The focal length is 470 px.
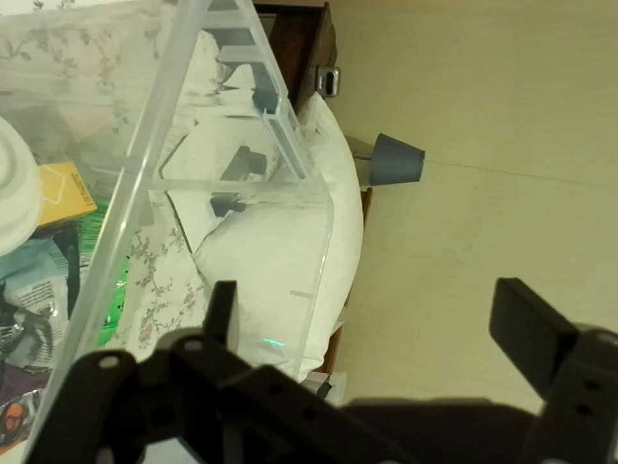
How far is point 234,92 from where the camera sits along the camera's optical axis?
1.013 feet

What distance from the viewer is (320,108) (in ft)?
4.01

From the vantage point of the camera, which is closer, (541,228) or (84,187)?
(84,187)

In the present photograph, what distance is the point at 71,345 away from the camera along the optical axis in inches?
6.59

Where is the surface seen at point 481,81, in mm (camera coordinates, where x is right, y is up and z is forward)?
(688, 602, 1944)

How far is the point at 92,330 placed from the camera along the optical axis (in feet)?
0.56

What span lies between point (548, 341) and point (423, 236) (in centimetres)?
182.7

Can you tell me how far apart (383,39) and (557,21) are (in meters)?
0.67

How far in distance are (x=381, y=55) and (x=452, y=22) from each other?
12.14 inches

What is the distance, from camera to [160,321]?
72.3 centimetres

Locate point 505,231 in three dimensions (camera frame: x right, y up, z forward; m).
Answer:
(0.742, 0.001, 1.842)

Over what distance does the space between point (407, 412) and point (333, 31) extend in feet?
6.73

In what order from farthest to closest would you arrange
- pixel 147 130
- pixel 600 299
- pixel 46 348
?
pixel 600 299 > pixel 46 348 > pixel 147 130

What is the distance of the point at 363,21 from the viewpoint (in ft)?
6.94

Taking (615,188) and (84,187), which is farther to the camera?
(615,188)

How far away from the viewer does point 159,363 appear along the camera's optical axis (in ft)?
0.36

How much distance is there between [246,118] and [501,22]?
1.97 m

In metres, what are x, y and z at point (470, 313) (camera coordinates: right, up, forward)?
(0.610, -0.311, 1.837)

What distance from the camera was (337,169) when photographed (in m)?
1.13

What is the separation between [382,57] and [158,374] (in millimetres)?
2144

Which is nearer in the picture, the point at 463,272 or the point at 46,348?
the point at 46,348

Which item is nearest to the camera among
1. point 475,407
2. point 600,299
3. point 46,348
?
point 475,407

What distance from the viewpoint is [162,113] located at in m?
0.18
